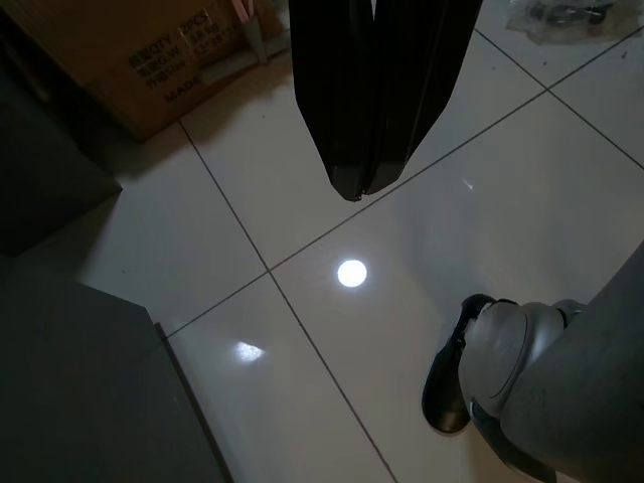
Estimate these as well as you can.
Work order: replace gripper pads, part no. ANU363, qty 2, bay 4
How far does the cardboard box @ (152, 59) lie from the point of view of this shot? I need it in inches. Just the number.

26.7

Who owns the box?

Can't tell from the photo.

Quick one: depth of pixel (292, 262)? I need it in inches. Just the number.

26.9

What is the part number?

ANU363

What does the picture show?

A black gripper points down over a shiny, pale tiled floor, with a cardboard box at the top left and a grey and black object at the lower right.

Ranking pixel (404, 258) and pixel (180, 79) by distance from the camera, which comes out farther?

pixel (180, 79)

